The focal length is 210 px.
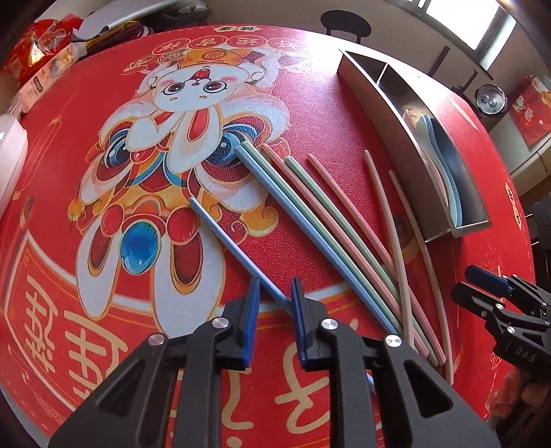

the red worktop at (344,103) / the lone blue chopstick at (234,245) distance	20.9 cm.
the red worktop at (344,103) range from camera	21.2 cm.
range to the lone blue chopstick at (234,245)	13.6 cm.
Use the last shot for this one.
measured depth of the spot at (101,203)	13.6 cm.
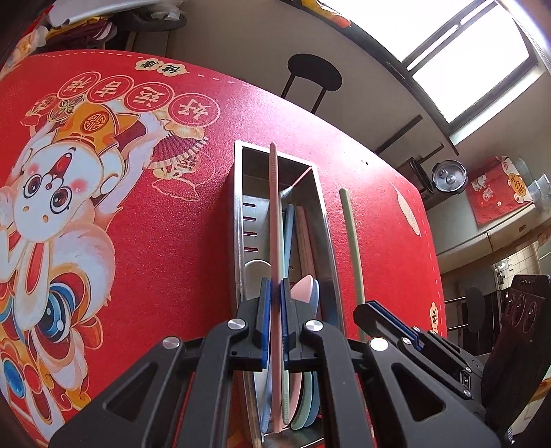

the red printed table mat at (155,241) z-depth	15.8 cm.
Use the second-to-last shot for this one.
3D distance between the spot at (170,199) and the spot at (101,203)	7.0 cm.
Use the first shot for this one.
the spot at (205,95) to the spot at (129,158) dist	10.6 cm.
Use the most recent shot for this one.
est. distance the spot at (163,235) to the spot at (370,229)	28.6 cm.
